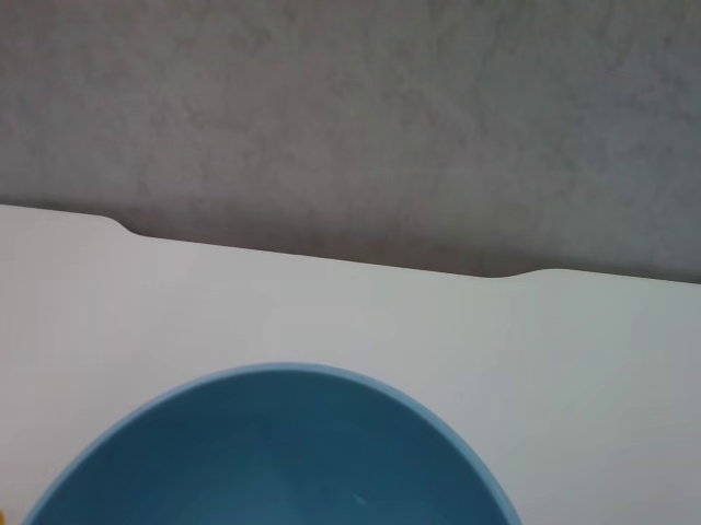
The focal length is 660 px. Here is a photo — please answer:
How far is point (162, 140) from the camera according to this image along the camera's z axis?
56.1cm

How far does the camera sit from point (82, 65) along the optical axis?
1.768 feet

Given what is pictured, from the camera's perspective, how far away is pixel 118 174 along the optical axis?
1.952 feet

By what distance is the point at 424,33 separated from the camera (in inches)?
17.97

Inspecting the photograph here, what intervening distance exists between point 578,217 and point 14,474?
418 millimetres

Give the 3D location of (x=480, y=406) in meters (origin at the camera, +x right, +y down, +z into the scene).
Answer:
(0.077, 0.090, 0.420)

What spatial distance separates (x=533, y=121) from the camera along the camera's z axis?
47.5 centimetres

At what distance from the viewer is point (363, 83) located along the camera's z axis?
48.7 cm

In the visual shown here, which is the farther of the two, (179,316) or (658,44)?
(179,316)

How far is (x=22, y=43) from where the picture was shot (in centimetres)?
54.3

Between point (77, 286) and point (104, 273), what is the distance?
2.3cm

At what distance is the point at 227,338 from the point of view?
48.0cm

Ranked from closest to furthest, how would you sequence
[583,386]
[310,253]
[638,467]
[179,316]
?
[638,467] → [583,386] → [179,316] → [310,253]

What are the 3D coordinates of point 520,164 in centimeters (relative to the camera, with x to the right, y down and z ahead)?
(12.1, -7.4, 49.6)

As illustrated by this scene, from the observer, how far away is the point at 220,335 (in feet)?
1.587

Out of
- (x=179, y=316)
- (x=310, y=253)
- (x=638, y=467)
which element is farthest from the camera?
(x=310, y=253)

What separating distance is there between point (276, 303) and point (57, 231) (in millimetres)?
232

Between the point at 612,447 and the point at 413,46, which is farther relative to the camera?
the point at 413,46

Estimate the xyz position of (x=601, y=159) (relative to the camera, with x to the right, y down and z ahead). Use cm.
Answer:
(17.5, -7.6, 48.0)

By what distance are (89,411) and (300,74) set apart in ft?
0.908

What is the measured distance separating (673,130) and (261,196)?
320 mm

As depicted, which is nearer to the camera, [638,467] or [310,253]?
[638,467]

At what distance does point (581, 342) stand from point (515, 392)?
0.071 metres
